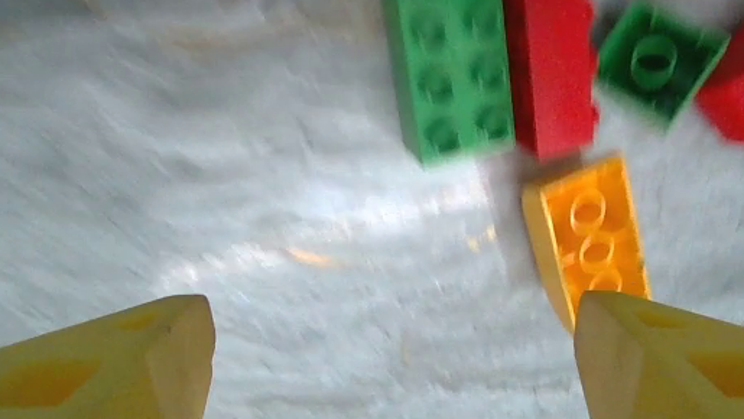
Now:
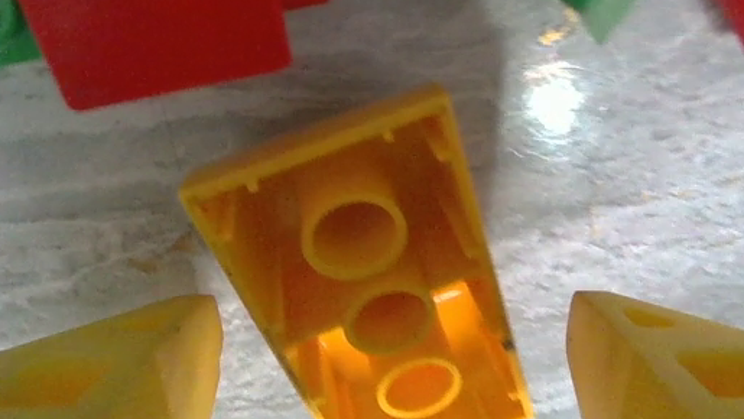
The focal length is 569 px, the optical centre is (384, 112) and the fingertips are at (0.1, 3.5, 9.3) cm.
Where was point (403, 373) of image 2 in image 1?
[599, 279]
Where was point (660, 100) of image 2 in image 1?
[687, 160]
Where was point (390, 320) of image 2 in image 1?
[596, 253]
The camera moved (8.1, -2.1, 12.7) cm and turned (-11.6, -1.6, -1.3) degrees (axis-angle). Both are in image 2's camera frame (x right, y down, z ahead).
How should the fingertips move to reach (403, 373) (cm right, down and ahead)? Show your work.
In image 1: (599, 279)
Lens distortion: small
Without the rotation = (599, 279) rotated by (11.6, 1.6, 1.3) degrees = (606, 165)
Parallax in y = 165 - 373 = -208 px
Pixels from centre = 165 - 112 = 53 px
Depth = (focal length · move down - pixels from centre · move ahead) / parallax = (569 · (-2.1) - 53 · 12.7) / (-208) = (-1194.9 - 673.1) / (-208) = -1868 / (-208) = 9.0 cm
Right of the camera = (x - centre x) · depth / focal length = (403 - 384) · 9.0 / 569 = 0.3 cm
Down from the camera = (y - centre y) · depth / focal length = (373 - 112) · 9.0 / 569 = 4.1 cm
From the fingertips = (right, down, depth) - fingertips = (0.3, 4.1, 9.0) - (0.1, 3.5, 9.3) = (0.2, 0.6, -0.3) cm
If I closed now, would that point be between the fingertips? yes
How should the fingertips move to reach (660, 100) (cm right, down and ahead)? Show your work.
In image 1: (687, 160)
Lens distortion: too large to triangulate
Depth ≈ 9.9 cm
Right of the camera = (x - centre x) · depth / focal length = (660 - 384) · 9.9 / 569 = 4.8 cm
Down from the camera = (y - centre y) · depth / focal length = (100 - 112) · 9.9 / 569 = -0.2 cm
From the fingertips = (right, down, depth) - fingertips = (4.8, -0.2, 9.9) - (0.1, 3.5, 9.3) = (4.7, -3.7, 0.6) cm
If I closed now, would that point be between the fingertips? no
